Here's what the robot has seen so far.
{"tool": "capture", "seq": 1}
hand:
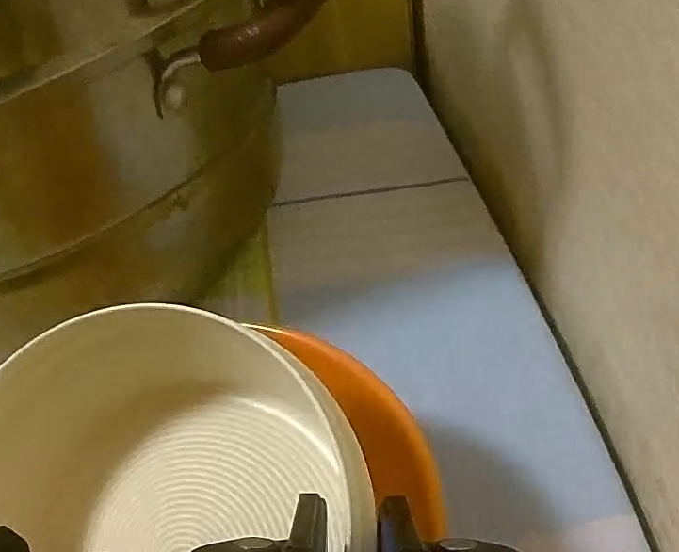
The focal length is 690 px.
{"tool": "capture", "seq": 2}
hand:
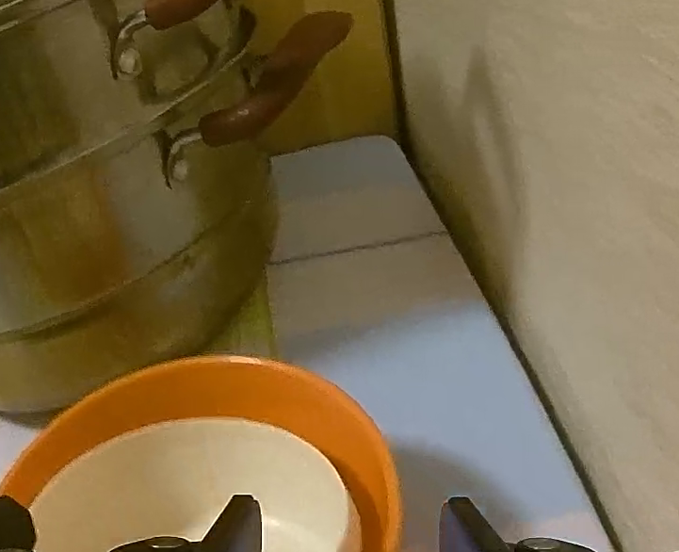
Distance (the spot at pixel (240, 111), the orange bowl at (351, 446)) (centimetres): 14.1
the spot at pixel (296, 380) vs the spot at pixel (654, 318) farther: spot at pixel (296, 380)
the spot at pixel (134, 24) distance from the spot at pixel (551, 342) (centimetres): 22.8
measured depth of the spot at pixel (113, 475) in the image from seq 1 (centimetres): 18.2
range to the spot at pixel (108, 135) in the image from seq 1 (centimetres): 24.7
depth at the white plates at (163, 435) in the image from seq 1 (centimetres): 18.2
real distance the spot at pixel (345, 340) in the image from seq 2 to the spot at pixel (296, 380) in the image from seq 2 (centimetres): 12.9
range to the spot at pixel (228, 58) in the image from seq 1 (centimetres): 23.1
